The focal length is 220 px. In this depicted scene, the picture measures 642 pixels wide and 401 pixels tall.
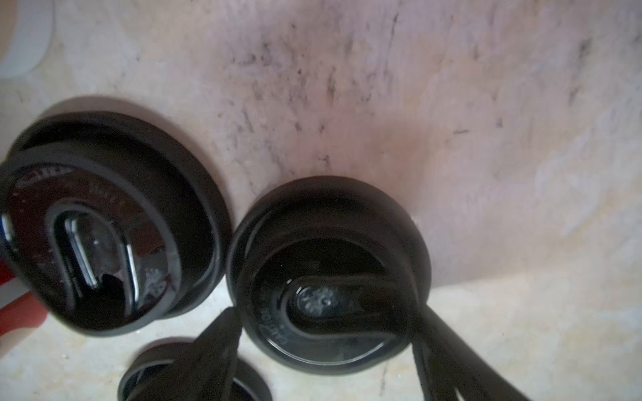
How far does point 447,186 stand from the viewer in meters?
0.089

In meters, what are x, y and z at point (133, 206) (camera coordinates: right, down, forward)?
(-0.066, 0.003, 0.079)

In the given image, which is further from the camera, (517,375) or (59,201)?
(517,375)

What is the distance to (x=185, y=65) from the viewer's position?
0.079 meters

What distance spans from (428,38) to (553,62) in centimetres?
4.2

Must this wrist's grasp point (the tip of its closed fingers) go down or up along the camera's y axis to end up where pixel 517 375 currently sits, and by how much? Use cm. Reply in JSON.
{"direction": "down", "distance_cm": 4.1}

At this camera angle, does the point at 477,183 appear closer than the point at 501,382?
No

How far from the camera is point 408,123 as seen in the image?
8.2 centimetres

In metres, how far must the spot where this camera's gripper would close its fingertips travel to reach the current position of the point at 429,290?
0.048

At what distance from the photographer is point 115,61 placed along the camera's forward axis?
0.079 m

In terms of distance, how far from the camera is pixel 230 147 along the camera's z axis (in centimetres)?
8.8

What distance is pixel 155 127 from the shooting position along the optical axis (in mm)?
85

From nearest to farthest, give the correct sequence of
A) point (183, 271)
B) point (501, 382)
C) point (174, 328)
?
point (501, 382), point (183, 271), point (174, 328)

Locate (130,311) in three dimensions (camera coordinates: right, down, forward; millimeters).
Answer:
(-77, 42, 89)

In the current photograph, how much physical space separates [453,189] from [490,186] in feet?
0.046

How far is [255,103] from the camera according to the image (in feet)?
0.269

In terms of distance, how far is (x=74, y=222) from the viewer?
0.266ft

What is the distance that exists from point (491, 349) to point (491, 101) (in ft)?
0.383

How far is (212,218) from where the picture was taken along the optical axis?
8.7 cm

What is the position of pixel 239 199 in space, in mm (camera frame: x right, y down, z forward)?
(-35, 1, 95)

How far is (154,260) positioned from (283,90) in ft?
0.251

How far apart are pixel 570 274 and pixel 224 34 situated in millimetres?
169

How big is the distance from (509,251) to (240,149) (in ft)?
0.395

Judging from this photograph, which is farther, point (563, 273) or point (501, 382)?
point (563, 273)

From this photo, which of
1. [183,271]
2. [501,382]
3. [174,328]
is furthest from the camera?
[174,328]

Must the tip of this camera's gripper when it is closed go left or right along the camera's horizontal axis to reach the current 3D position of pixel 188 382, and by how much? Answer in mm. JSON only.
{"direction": "left", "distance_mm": 41}

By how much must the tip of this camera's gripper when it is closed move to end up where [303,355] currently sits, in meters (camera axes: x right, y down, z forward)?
(-0.009, 0.014, 0.003)
